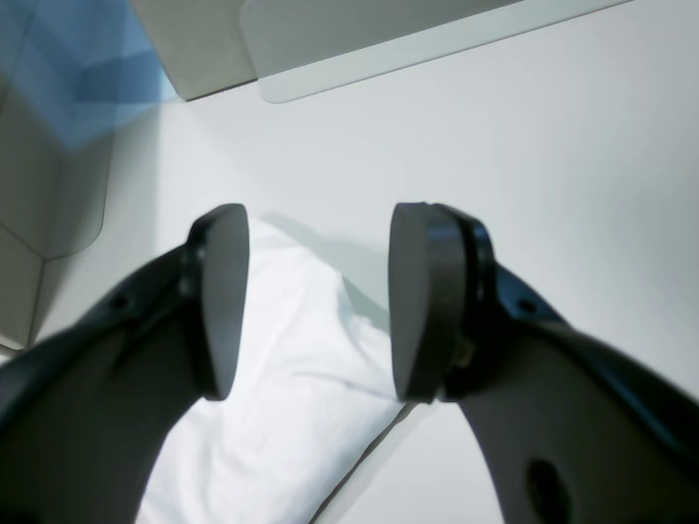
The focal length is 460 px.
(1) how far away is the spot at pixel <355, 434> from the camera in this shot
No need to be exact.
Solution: 25 cm
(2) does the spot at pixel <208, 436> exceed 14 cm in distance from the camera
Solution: yes
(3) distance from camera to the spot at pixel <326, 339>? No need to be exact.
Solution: 26 cm
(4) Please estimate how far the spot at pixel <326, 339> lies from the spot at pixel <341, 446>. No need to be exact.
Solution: 6 cm
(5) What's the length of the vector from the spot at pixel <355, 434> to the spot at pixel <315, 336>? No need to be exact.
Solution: 6 cm
